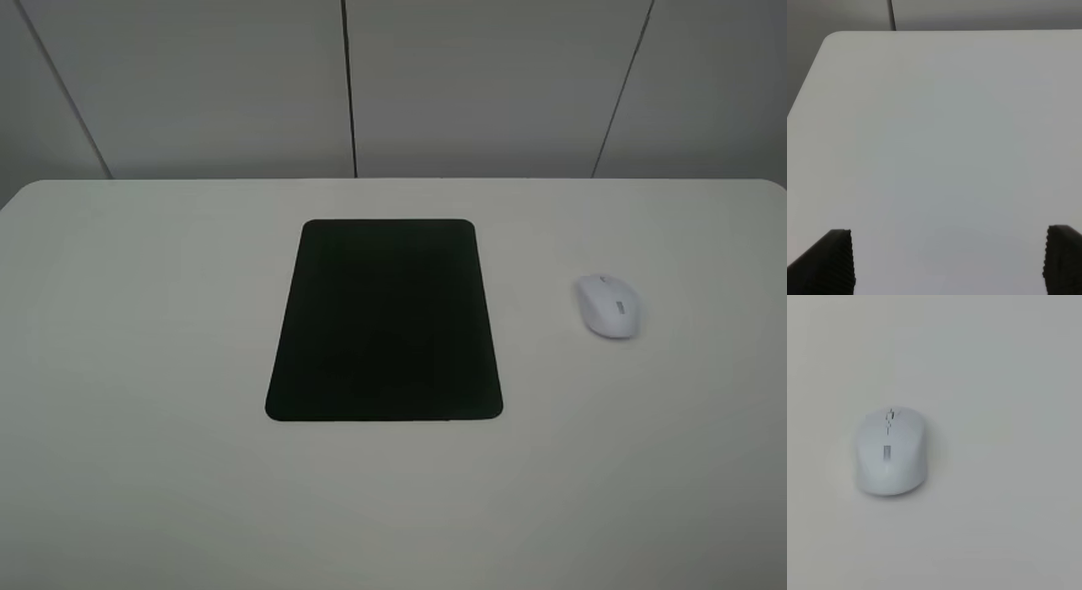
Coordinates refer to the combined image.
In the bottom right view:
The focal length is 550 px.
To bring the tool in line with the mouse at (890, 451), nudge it left.
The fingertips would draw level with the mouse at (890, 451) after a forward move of 32.4cm.
